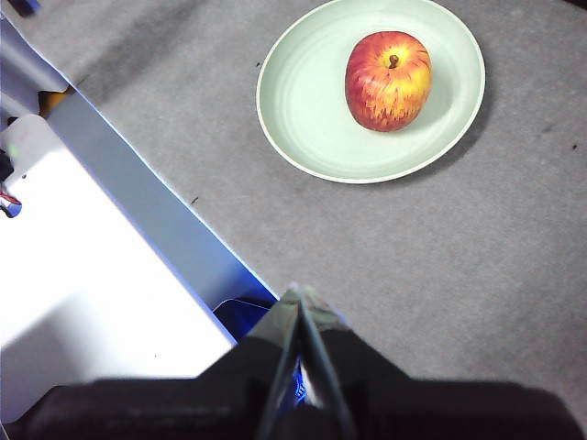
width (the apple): 6.9 cm.
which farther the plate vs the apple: The plate.
